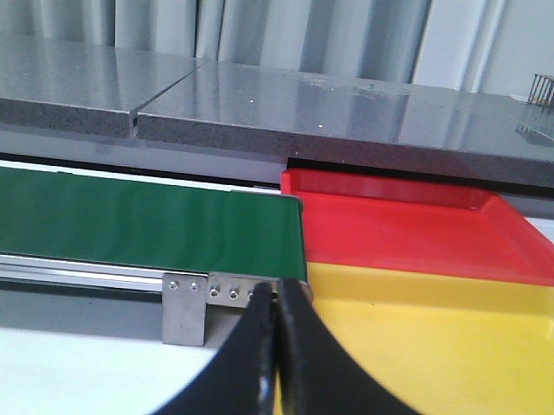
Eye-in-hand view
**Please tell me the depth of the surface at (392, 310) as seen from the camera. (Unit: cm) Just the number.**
41

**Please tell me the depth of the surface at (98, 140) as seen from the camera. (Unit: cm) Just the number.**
62

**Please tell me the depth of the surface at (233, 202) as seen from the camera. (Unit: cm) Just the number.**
43

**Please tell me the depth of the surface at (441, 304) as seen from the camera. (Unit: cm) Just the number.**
42

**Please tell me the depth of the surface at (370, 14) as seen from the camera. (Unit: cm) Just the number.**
112

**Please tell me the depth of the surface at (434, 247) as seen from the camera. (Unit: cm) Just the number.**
53

